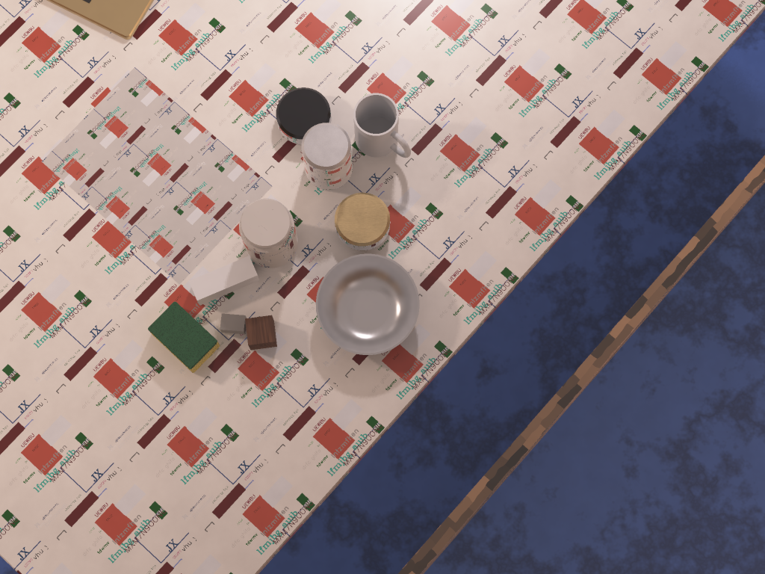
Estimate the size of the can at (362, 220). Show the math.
True span ~ 8.8 cm
Edges: (362, 193), (362, 250)
Apparent span = 250 - 193 = 57 px
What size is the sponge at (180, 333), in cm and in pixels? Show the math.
True span ~ 9.6 cm
Edges: (161, 315), (207, 358)
Apparent span = sqrt((207 - 161)**2 + (358 - 315)**2) = 63 px
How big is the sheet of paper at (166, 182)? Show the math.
True span ~ 29.5 cm
Edges: (89, 113), (225, 235)
Apparent span = sqrt((225 - 89)**2 + (235 - 113)**2) = 183 px
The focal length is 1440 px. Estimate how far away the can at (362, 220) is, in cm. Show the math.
Depth = focal length * true span / apparent span = 1440 * 8.8 / 57 = 222.3 cm
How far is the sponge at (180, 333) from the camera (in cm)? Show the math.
Depth = focal length * true span / apparent span = 1440 * 9.6 / 63 = 219.4 cm
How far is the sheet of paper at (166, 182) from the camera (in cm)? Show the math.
Depth = focal length * true span / apparent span = 1440 * 29.5 / 183 = 232.1 cm
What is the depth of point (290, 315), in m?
2.192
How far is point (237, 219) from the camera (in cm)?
222.7
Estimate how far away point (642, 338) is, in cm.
299.7
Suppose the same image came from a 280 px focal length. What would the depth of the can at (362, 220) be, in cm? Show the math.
Depth = focal length * true span / apparent span = 280 * 8.8 / 57 = 43.2 cm
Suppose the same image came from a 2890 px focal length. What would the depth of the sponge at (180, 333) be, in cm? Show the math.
Depth = focal length * true span / apparent span = 2890 * 9.6 / 63 = 440.4 cm
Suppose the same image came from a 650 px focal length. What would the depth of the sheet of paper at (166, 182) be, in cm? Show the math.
Depth = focal length * true span / apparent span = 650 * 29.5 / 183 = 104.8 cm
